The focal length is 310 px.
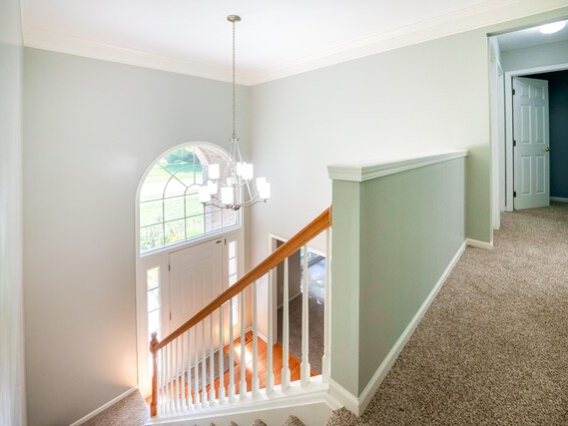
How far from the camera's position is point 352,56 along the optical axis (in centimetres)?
356

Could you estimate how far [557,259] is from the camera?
8.60 ft

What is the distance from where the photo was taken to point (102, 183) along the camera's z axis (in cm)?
341

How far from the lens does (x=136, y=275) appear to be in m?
3.78

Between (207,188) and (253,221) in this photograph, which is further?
(253,221)

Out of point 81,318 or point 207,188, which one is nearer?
point 207,188

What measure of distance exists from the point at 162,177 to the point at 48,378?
2.52m

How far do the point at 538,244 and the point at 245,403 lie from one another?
3.10m

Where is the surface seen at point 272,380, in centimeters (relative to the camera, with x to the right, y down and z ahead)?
(-6, 85, 155)

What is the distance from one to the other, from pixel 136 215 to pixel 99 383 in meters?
2.00

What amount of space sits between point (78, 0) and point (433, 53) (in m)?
3.15

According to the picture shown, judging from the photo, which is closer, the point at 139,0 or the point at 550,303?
the point at 550,303

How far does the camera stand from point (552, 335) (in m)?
1.66

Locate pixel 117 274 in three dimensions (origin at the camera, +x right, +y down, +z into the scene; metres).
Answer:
(-1.99, 0.74, 3.62)

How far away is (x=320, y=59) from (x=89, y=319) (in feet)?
13.6

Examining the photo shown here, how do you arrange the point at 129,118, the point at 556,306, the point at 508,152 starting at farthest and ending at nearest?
1. the point at 508,152
2. the point at 129,118
3. the point at 556,306

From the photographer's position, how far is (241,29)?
3.05 meters

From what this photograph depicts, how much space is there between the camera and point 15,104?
6.09ft

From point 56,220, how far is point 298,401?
122 inches

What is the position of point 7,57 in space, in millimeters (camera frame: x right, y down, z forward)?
(-1145, -645, 1252)

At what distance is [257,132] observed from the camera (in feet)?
15.9

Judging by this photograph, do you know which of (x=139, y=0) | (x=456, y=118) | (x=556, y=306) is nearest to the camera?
(x=556, y=306)

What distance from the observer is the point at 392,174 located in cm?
135
